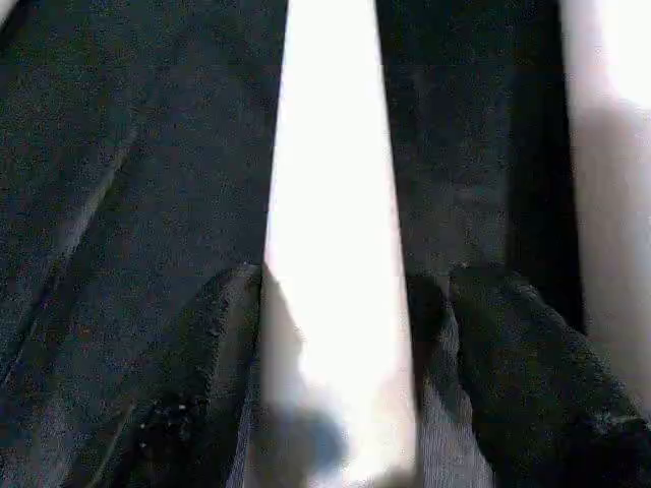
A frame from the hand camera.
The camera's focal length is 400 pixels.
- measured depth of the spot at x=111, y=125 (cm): 15.4
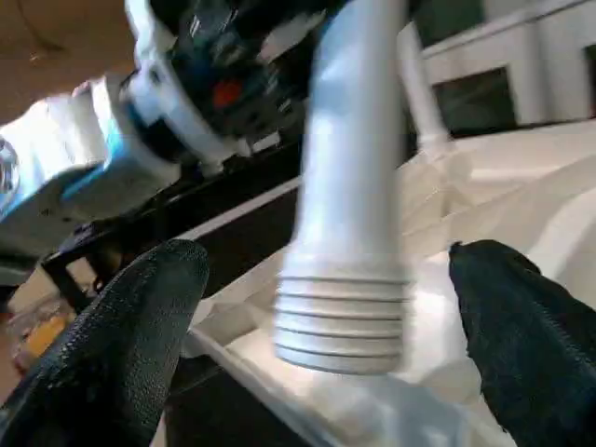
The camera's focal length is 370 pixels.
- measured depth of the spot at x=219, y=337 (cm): 36.4
